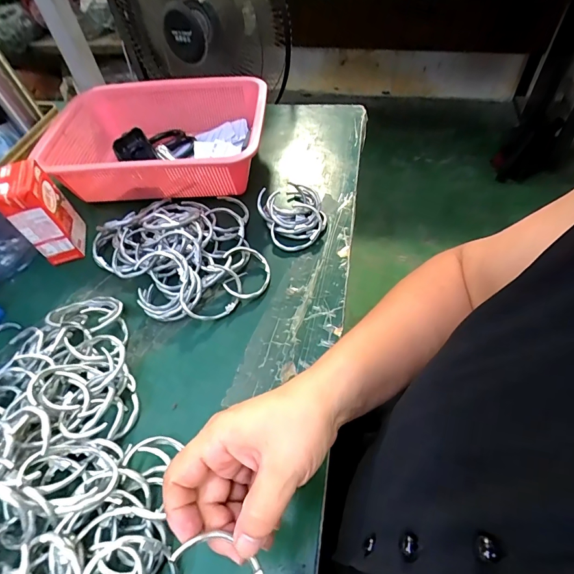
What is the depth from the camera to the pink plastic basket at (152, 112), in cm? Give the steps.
Edge pixels: (30, 153), (260, 141)
True size across the view: about 34.4 cm
Size in the image = sqrt((260 - 30)^2 + (153 - 141)^2) = 230 px
Focal length: about 370 px
Distance = focal length * true size / size in the image = 370 * 34.4 / 230 = 55.3 cm
